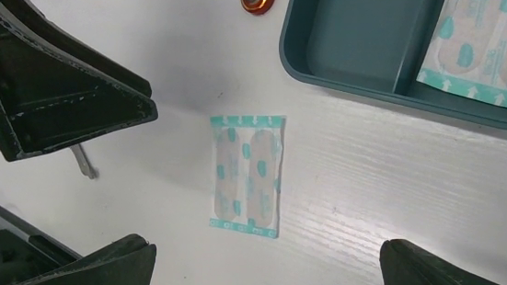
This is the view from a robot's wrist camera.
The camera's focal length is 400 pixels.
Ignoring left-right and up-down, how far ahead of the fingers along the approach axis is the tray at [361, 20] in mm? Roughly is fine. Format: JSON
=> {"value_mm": 159}
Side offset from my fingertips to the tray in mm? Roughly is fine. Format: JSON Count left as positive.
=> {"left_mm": -56}
